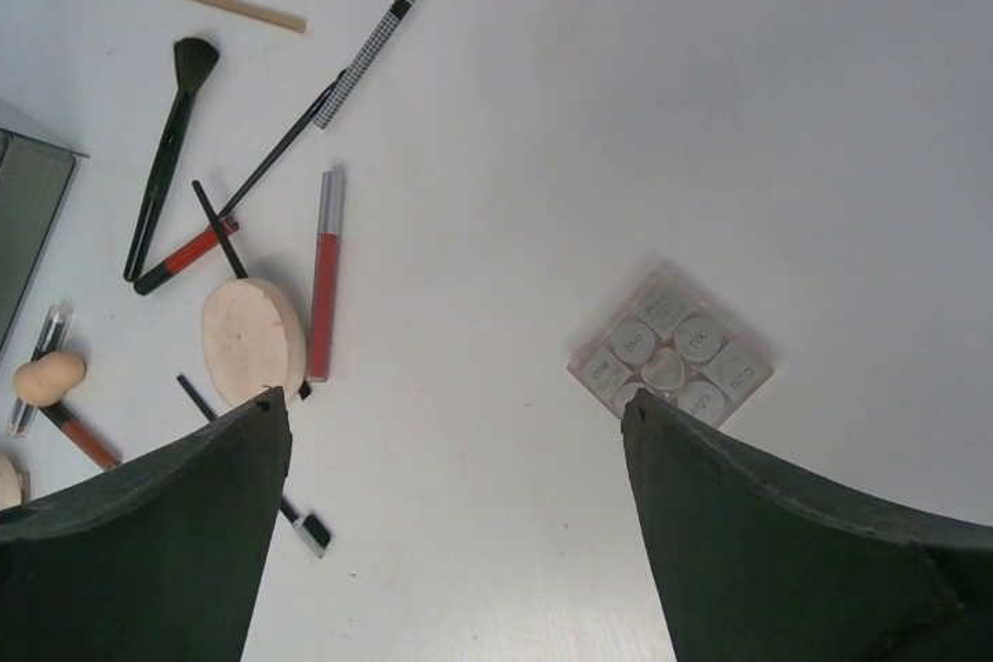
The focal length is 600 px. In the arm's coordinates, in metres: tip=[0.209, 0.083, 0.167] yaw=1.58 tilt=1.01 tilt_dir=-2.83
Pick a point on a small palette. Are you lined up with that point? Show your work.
Small palette: at (670, 362)
Spot straight below the gripper: (595, 379)
Error right in the image ≈ 0.035 m
Error up in the image ≈ 0.009 m
Image right, in the arm's axes = (cos(yaw), sin(yaw)) = (cos(1.58), sin(1.58)) = (-0.009, 1.000)
Image up, in the arm's axes = (-sin(yaw), cos(yaw)) = (-1.000, -0.009)
Move = error right × image right + error up × image up = 0.035 × (-0.009, 1.000) + 0.009 × (-1.000, -0.009) = (-0.009, 0.035) m
New position = tip + move = (0.209, 0.083) + (-0.009, 0.035) = (0.200, 0.118) m
Distance to move = √((-0.009)² + 0.035²) = 0.036 m
Lined up (within 0.02 m)? 0.036 ≥ 0.02, so no
